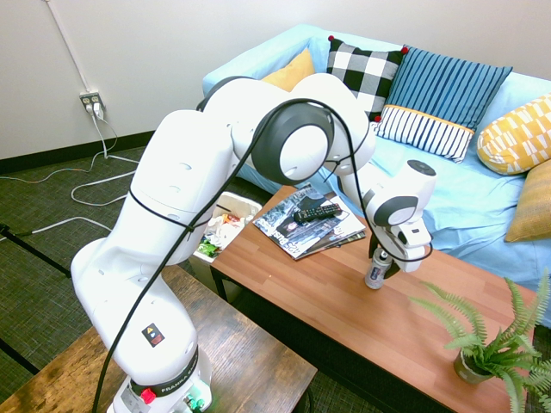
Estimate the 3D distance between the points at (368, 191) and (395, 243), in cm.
19.7
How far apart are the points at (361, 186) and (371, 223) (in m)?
0.229
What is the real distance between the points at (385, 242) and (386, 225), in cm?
17.0
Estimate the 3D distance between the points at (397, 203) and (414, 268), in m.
0.217
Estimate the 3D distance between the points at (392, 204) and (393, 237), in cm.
18.8
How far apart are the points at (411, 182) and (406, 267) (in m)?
0.219
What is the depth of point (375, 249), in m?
0.969
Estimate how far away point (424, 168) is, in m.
0.723
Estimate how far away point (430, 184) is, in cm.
72.6
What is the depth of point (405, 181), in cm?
71.5
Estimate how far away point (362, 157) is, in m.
0.538
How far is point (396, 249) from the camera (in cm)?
84.3
